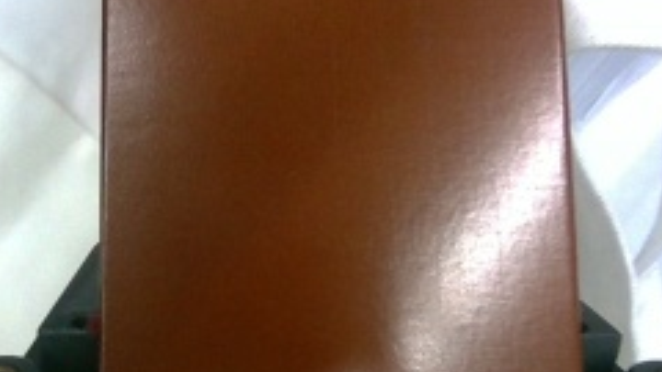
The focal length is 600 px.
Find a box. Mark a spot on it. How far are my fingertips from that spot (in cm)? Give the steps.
Where the fingertips would meet: pixel (299, 267), depth ≈ 11.2 cm
Box: pixel (337, 243), depth ≈ 7.2 cm
Ahead = object depth - fingertip depth = 7.2 - 11.2 = -4.0 cm
Right of the fingertips ≈ 0.1 cm
Down from the fingertips ≈ -0.3 cm
Distance = sqrt(ahead^2 + right^2 + down^2) = sqrt((-4.0)^2 + 0.1^2 + (-0.3)^2) = 4.0 cm
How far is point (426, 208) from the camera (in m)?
0.07
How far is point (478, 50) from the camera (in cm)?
7.3
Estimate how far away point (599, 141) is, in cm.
25.7
